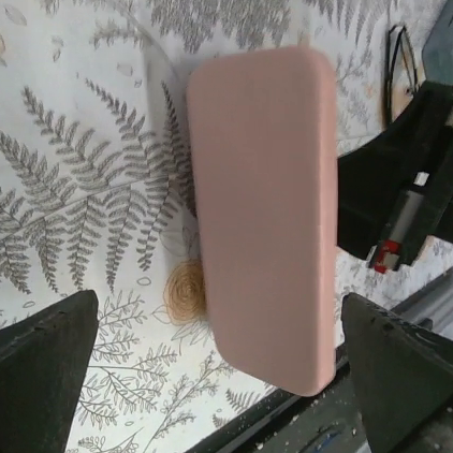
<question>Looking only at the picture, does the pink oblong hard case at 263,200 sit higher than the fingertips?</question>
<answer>Yes.</answer>
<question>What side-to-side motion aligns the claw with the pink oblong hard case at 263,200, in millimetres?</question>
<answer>My estimate is 21 mm to the right.</answer>
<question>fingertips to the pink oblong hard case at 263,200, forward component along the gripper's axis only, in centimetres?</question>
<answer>Looks like 6 cm.</answer>
